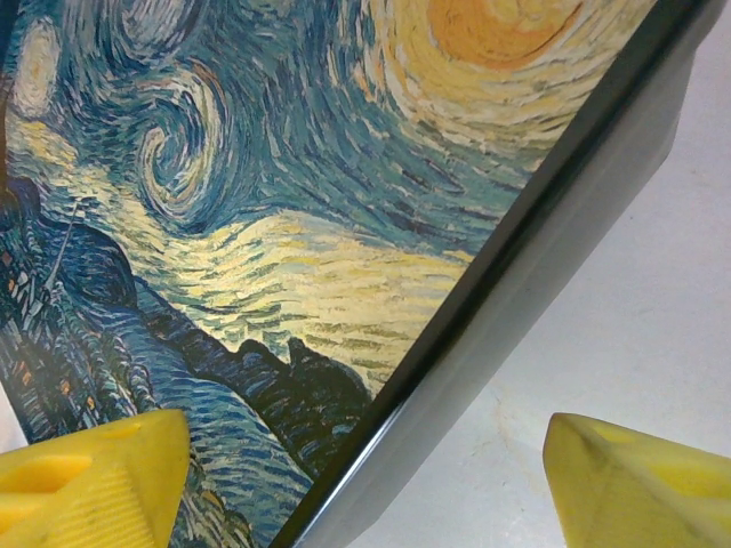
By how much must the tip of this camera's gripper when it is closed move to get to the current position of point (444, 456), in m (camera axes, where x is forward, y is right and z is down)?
(0.059, 0.027, 0.029)

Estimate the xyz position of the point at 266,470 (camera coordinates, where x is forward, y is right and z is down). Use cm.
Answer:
(8.5, -1.8, 3.8)

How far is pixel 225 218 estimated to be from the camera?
0.094 m

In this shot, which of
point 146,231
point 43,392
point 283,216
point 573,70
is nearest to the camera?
point 573,70

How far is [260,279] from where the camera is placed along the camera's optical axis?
0.088 m

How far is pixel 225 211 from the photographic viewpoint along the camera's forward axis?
0.094 metres

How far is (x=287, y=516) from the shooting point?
83mm

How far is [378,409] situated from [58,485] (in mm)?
54

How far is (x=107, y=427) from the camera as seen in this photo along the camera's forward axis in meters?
0.081

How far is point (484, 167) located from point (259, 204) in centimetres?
4.5

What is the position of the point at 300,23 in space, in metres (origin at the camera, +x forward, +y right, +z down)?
(0.086, -0.012, -0.048)

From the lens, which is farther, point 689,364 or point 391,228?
point 689,364

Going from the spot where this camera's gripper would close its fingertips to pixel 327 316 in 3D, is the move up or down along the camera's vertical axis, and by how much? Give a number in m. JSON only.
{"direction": "up", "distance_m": 0.026}

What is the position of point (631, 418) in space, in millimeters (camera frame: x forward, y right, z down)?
(125, 75, 40)

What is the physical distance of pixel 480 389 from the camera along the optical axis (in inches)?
5.77

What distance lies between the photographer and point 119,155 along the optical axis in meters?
0.116

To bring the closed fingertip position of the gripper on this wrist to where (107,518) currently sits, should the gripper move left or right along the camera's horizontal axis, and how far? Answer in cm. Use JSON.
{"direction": "left", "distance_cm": 3.9}

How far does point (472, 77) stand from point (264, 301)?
5.4 centimetres

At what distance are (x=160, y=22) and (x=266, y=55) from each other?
0.041 metres

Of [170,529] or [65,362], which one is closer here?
[170,529]

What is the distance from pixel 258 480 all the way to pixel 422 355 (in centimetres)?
4.3

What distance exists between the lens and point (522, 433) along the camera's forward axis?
0.140 meters

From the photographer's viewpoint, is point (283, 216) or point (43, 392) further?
point (43, 392)

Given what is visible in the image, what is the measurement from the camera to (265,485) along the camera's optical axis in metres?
0.085

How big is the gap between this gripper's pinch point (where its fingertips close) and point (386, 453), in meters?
0.012

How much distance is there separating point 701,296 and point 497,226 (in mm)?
89

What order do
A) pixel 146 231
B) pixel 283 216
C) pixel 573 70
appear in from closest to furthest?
pixel 573 70
pixel 283 216
pixel 146 231
